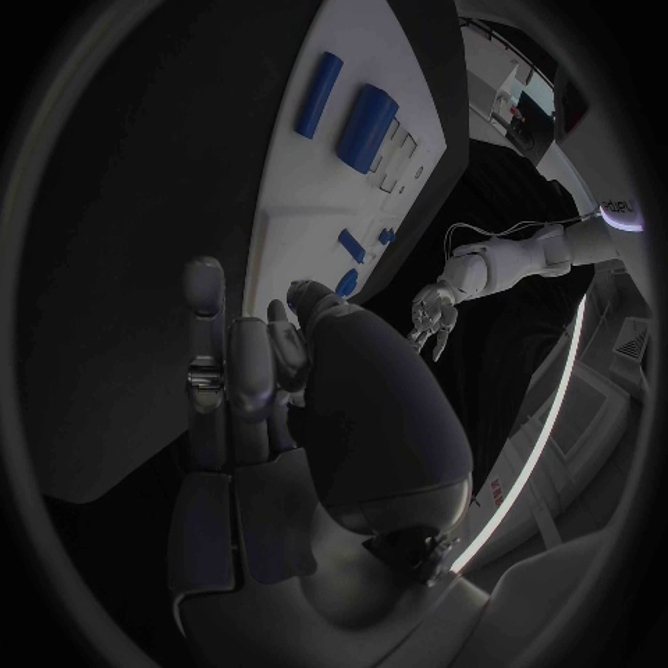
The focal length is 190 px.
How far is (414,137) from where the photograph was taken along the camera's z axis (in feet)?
0.616

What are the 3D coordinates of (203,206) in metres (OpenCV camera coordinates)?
(-0.082, -0.067, 0.097)

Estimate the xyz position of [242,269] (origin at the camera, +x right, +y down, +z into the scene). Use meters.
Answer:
(-0.082, -0.050, 0.165)

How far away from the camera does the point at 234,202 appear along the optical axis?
0.370 feet

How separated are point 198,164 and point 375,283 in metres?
0.611

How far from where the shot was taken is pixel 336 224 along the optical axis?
200mm

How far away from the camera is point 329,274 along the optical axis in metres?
0.283

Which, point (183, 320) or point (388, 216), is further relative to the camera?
point (388, 216)

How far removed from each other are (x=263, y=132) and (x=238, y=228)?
0.063 meters

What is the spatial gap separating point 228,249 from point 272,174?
60mm

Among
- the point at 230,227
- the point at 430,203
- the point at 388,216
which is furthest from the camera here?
the point at 430,203

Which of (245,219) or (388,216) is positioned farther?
(388,216)

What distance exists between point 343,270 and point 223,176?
250mm

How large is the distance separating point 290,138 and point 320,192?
0.213ft

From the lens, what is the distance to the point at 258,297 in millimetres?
179

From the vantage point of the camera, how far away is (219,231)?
11.9cm

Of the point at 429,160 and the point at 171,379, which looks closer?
the point at 171,379

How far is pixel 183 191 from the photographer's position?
0.260 ft

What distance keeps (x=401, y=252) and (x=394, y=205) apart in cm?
37.0

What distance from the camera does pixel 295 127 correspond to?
0.321ft

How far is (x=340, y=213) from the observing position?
19.5cm

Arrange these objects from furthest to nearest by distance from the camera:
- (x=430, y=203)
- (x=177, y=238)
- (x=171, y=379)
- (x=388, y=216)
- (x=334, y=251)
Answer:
1. (x=430, y=203)
2. (x=388, y=216)
3. (x=334, y=251)
4. (x=171, y=379)
5. (x=177, y=238)

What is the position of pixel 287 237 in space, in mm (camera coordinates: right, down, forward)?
(-37, -69, 157)
